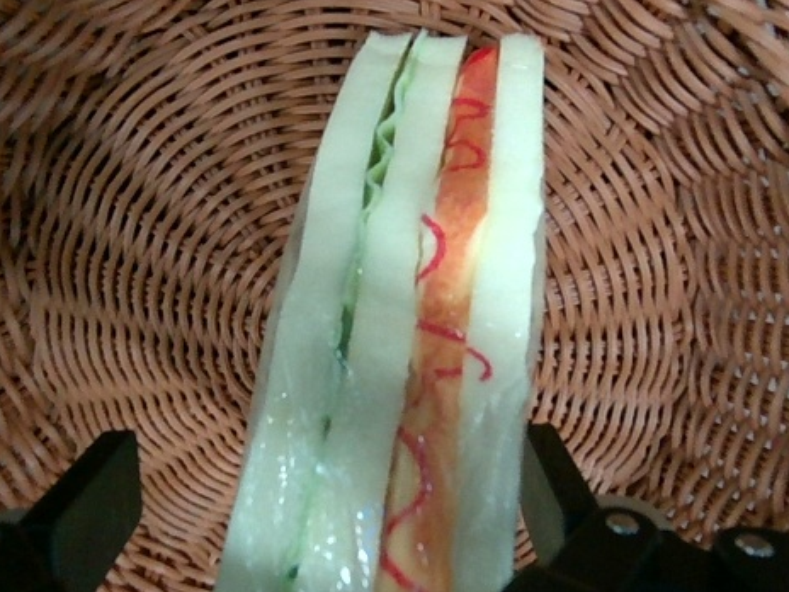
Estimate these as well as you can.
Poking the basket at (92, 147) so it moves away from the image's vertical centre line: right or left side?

right

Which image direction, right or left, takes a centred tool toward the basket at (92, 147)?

left

